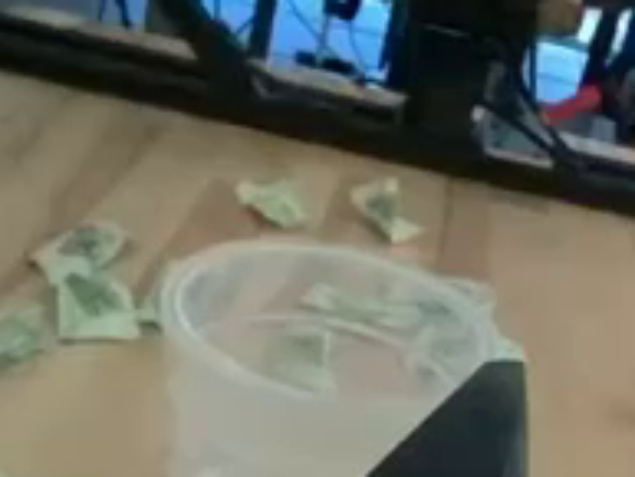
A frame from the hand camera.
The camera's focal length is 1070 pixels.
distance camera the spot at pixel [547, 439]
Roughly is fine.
Estimated at 45 cm.
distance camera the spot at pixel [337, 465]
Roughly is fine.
Estimated at 30 cm.
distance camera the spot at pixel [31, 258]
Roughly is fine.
Estimated at 52 cm.
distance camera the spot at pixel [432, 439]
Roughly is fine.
Estimated at 9 cm.
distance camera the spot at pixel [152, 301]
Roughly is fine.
Estimated at 51 cm.
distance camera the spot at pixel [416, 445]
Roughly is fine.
Estimated at 8 cm.
